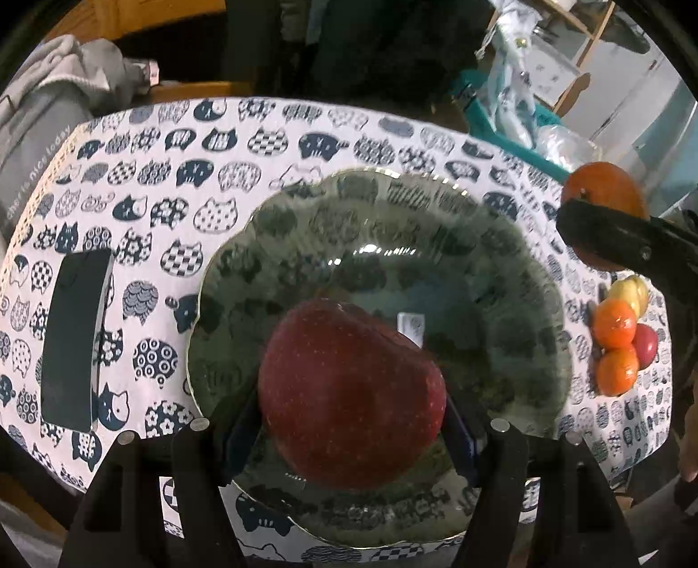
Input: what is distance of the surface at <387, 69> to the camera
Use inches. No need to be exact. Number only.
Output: 17
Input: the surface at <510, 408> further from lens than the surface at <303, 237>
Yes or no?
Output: No
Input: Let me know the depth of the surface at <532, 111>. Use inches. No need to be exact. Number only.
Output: 15
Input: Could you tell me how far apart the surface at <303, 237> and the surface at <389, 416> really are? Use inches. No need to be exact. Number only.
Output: 7
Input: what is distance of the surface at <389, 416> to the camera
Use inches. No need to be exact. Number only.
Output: 3
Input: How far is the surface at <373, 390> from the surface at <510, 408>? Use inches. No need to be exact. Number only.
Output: 6
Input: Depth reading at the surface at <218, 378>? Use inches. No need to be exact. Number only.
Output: 6
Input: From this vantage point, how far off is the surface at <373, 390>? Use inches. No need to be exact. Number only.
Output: 3
